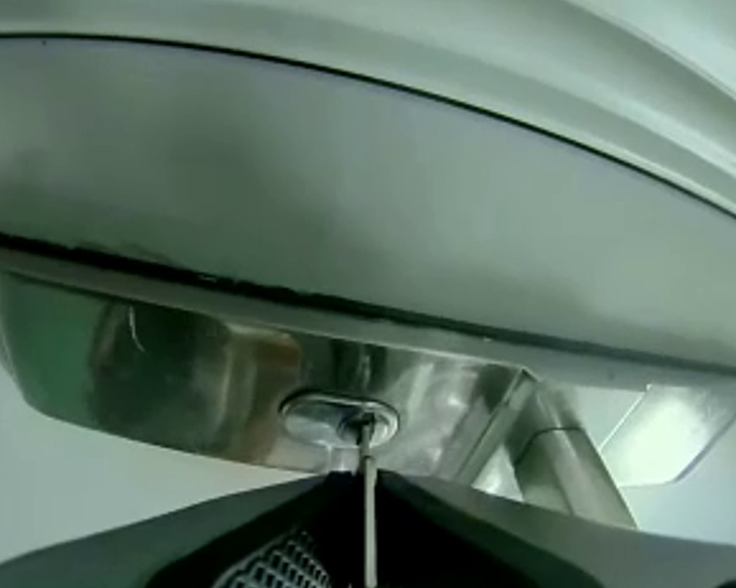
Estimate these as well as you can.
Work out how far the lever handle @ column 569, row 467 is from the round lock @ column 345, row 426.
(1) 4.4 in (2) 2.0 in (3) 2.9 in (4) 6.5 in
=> (3)
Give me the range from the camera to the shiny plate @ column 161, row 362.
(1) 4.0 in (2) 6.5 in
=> (1)
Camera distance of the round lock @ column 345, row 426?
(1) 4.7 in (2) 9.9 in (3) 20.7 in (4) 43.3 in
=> (1)
